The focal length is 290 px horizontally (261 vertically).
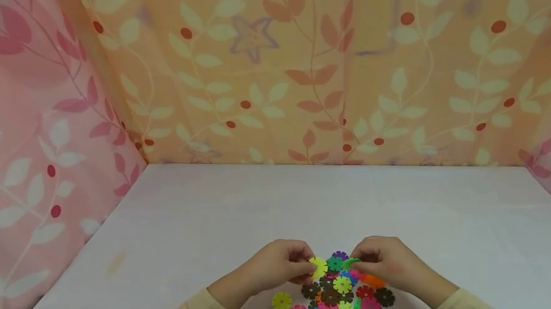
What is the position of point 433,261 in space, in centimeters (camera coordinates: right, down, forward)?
(29.7, 22.4, 53.4)

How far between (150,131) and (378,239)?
0.619 m

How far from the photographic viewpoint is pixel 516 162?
717mm

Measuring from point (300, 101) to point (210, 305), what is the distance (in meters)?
0.460

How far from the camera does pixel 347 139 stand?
733mm

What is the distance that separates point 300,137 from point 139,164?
1.445 ft

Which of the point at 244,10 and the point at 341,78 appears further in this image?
the point at 341,78

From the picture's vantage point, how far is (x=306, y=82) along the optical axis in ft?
2.019

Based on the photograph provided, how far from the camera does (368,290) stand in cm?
49.7

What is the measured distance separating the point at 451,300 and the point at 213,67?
0.601m

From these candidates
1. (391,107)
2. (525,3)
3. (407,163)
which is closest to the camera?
(525,3)

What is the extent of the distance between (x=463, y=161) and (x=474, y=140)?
8.1cm

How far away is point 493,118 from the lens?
0.625 metres

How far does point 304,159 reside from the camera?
2.564 ft

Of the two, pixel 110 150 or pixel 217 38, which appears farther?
pixel 110 150

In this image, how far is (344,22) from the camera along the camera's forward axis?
0.520 m

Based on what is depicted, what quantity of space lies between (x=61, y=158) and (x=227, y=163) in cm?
37.4

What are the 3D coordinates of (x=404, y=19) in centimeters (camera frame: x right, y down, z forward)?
(24.0, -27.9, 50.7)

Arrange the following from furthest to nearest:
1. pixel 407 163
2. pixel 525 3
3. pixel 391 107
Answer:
pixel 407 163 → pixel 391 107 → pixel 525 3

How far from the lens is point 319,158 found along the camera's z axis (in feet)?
2.544

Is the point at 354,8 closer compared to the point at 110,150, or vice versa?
the point at 354,8

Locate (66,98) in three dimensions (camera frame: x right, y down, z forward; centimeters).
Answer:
(-39.4, -12.0, 58.2)

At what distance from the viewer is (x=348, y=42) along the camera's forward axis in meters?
0.549
